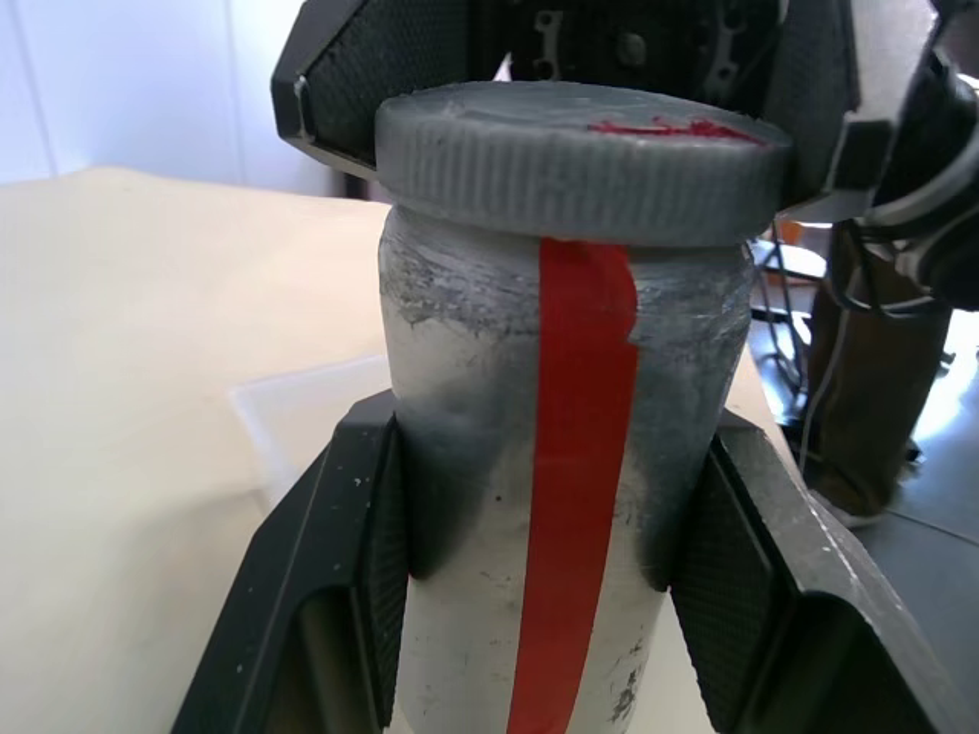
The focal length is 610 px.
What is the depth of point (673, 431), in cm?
6.7
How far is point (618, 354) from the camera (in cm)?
6.1
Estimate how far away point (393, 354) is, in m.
0.073
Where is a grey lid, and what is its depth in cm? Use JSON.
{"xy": [545, 159], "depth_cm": 5.5}
